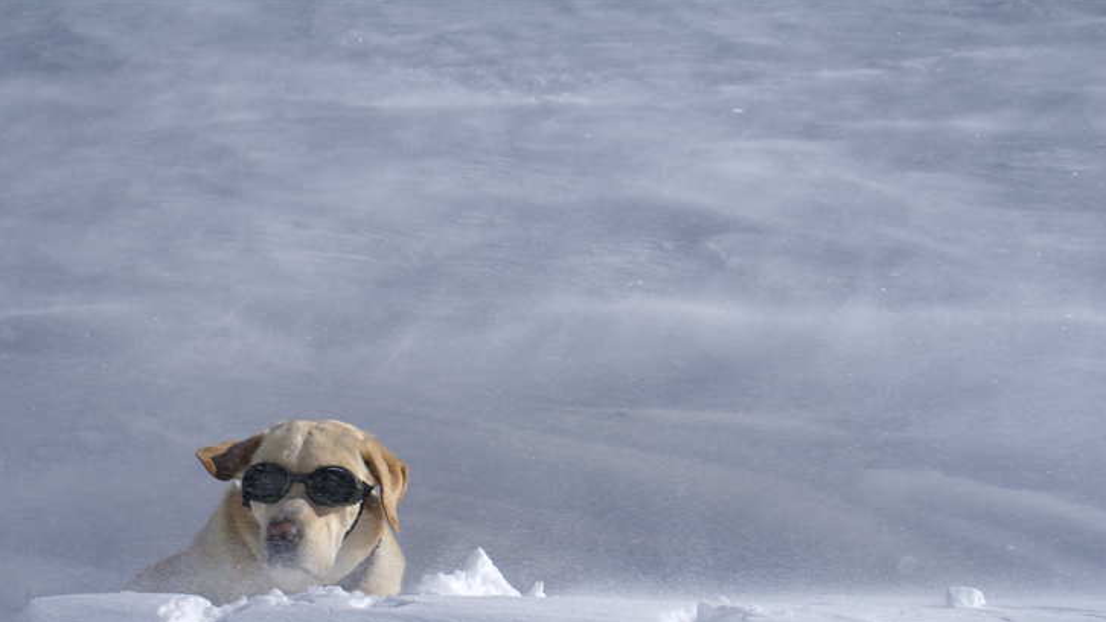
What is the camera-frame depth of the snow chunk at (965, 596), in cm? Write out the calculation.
Opposite edges: (945, 596), (984, 597)
Real size across the view ≈ 12.8 cm
Apparent size = √((984 - 945)² + (597 - 596)²) = 39 px
Focal length ≈ 870 px
Distance from the camera = focal length · real size / apparent size = 870 · 12.8 / 39 = 285.5 cm
